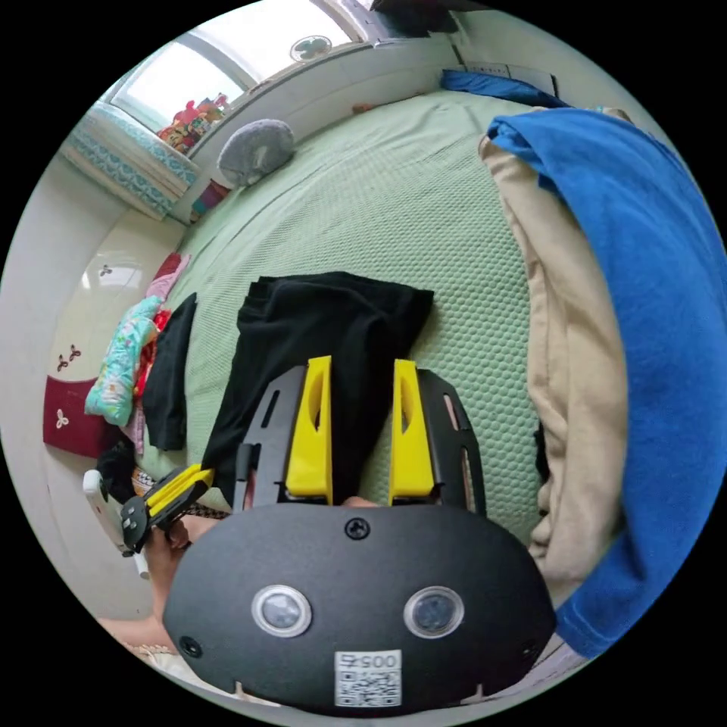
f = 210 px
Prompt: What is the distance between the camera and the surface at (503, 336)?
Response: 14.7 cm.

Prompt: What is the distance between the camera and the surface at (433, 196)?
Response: 20.7 cm.

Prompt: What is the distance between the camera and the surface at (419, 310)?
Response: 17.5 cm.

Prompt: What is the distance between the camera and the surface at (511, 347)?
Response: 14.2 cm.

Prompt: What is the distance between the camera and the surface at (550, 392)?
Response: 7.7 cm.

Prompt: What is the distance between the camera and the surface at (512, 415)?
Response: 13.1 cm.

